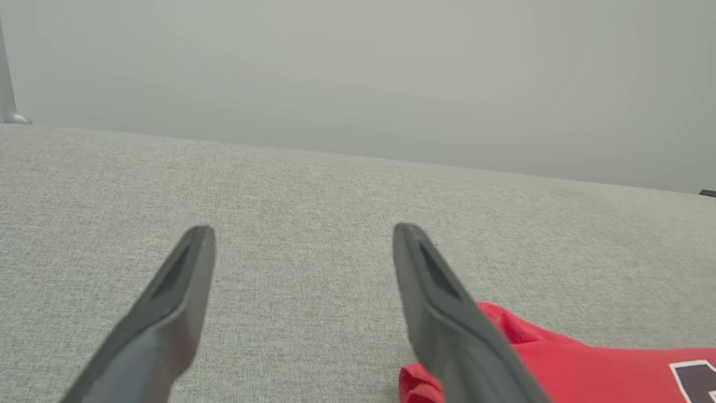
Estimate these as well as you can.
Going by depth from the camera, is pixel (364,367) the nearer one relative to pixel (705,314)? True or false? True.
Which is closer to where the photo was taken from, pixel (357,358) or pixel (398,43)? pixel (357,358)
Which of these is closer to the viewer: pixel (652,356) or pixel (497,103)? pixel (652,356)
